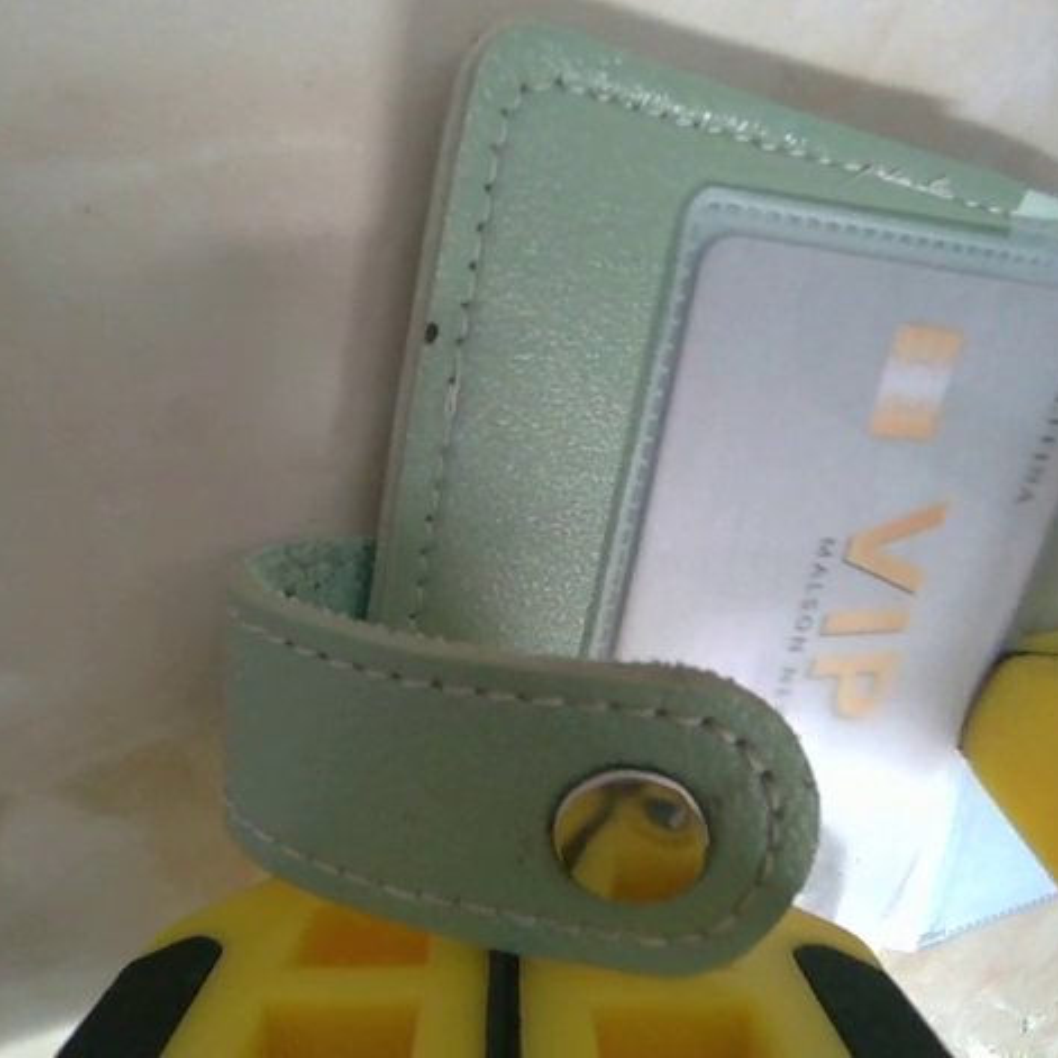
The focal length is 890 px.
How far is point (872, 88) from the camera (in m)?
0.086
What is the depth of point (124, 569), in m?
0.070
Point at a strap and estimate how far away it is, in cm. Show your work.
Pixel: (407, 764)
Edge pixels: (228, 673), (793, 892)
Size in the image = √((793 − 228)² + (892 − 673)²) = 606 px
True size ≈ 4.0 cm
Depth = focal length × true size ÷ size in the image = 890 × 4.0 ÷ 606 = 5.9 cm
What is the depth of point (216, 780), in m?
0.081
